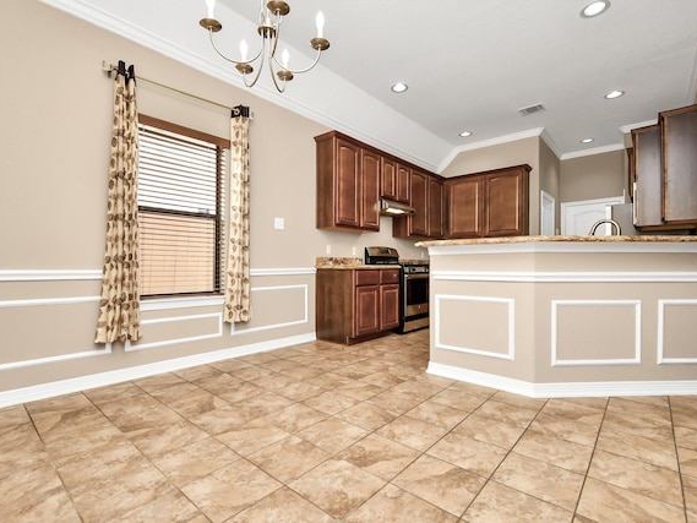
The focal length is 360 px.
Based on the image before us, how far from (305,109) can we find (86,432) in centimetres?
377

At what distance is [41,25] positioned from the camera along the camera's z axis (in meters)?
2.43

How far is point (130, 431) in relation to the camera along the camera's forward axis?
1.98m

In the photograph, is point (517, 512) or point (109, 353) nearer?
point (517, 512)

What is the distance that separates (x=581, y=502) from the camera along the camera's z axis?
56.2 inches

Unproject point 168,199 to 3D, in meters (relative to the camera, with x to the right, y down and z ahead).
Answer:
(-1.62, -0.56, 3.16)

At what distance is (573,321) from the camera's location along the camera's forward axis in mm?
2601

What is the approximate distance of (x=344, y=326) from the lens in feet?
13.7

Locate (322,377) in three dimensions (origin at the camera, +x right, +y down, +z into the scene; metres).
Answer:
(-0.22, 0.97, 2.96)

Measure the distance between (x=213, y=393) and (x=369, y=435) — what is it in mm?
1257

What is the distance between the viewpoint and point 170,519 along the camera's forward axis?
4.25 ft

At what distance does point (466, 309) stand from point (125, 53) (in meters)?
3.44

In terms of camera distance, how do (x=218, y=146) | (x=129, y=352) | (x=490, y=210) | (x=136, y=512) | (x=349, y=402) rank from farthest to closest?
(x=490, y=210)
(x=218, y=146)
(x=129, y=352)
(x=349, y=402)
(x=136, y=512)

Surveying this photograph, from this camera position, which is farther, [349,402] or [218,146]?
[218,146]

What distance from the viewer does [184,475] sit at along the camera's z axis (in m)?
1.57

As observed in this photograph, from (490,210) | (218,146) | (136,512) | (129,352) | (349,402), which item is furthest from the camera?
(490,210)

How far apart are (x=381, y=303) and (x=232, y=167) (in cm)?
239

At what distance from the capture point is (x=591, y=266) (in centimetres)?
258

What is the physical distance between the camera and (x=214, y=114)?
11.3 feet

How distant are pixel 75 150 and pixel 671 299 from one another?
14.6 ft

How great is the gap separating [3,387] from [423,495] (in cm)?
270

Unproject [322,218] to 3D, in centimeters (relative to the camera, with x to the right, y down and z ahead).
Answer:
(-33, -54, 446)

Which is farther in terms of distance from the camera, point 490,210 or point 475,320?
point 490,210
